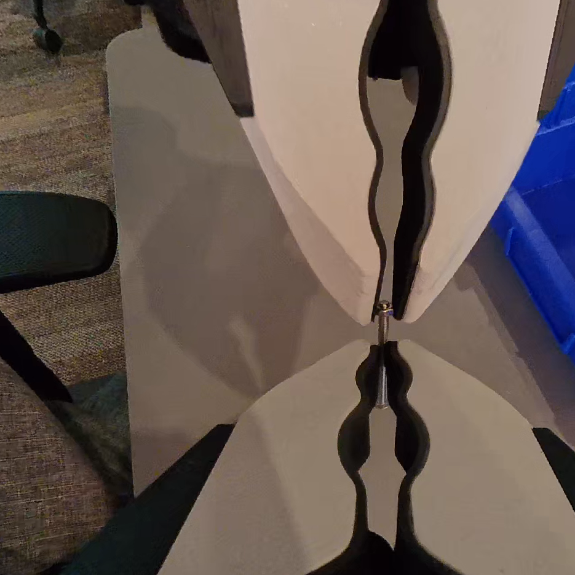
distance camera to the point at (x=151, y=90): 0.49 metres
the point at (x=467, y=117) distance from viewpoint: 0.11 metres
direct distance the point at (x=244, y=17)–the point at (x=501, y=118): 0.05 metres
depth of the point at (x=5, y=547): 0.27 metres
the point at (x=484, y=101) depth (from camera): 0.11 metres
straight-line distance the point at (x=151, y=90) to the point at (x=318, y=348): 0.29 metres
